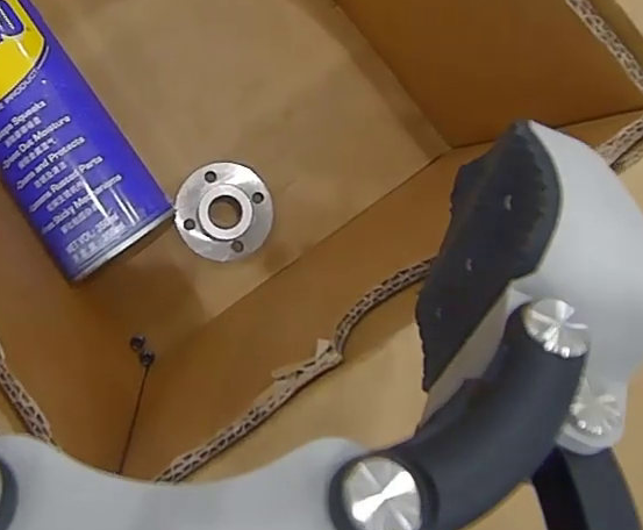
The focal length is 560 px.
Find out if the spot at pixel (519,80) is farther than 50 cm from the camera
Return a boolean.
false

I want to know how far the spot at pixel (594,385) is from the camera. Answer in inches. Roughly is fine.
3 in

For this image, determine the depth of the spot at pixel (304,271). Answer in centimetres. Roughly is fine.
30 cm

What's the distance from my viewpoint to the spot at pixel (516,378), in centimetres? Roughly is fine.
8 cm

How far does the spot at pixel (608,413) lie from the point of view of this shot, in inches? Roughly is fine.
3 in

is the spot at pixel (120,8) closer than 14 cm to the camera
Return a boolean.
false

